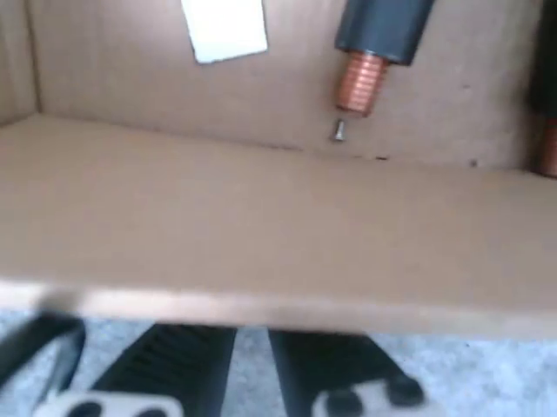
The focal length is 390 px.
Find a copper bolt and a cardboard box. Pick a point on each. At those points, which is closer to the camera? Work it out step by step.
Copper bolt: pixel (362, 80), depth ≈ 8.9 cm
Cardboard box: pixel (177, 190), depth ≈ 6.5 cm
Depths: 6.5 < 8.9
Closer to the camera: cardboard box
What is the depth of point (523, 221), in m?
0.073
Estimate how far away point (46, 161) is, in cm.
6.9
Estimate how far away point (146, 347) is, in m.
0.090
